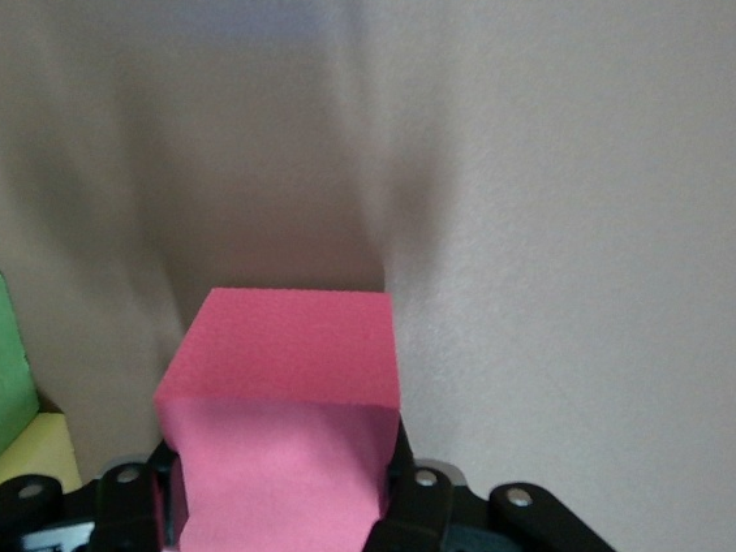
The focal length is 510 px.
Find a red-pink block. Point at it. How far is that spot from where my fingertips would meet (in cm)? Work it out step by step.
Where the fingertips would meet: pixel (291, 447), depth ≈ 16.4 cm
Red-pink block: pixel (276, 400), depth ≈ 11.6 cm
Forward = object depth - fingertip depth = 11.6 - 16.4 = -4.8 cm
Right of the fingertips ≈ 0.0 cm
Down from the fingertips ≈ -2.9 cm
Straight-line distance = √(forward² + right² + down²) = √((-4.8)² + 0.0² + (-2.9)²) = 5.6 cm
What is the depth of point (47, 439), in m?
0.193
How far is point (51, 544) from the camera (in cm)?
10.3
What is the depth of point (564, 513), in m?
0.102
